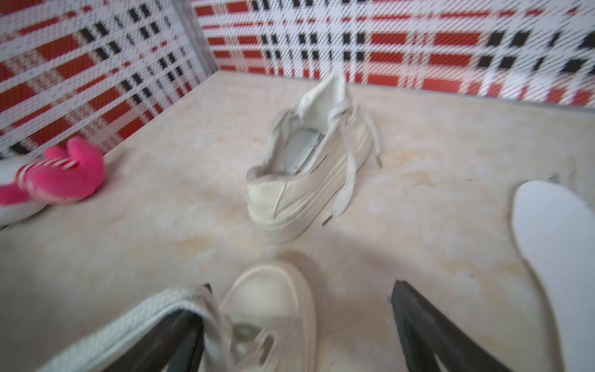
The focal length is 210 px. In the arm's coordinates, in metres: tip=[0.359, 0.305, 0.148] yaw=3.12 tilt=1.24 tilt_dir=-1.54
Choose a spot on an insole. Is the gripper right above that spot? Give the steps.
Insole: at (542, 234)
Spot straight below the gripper: (324, 350)
Error right in the image ≈ 0.226 m
Error up in the image ≈ 0.083 m
Image right, in the arm's axes = (cos(yaw), sin(yaw)) = (cos(3.12), sin(3.12)) = (-1.000, 0.022)
Image up, in the arm's axes = (-sin(yaw), cos(yaw)) = (-0.022, -1.000)
Move = error right * image right + error up * image up = 0.226 * (-1.000, 0.022) + 0.083 * (-0.022, -1.000) = (-0.228, -0.078) m
New position = tip + move = (0.359, 0.305) + (-0.228, -0.078) = (0.131, 0.227) m
Distance to move = sqrt((-0.228)^2 + (-0.078)^2) = 0.241 m
Lined up (within 0.02 m)? 0.241 >= 0.02, so no
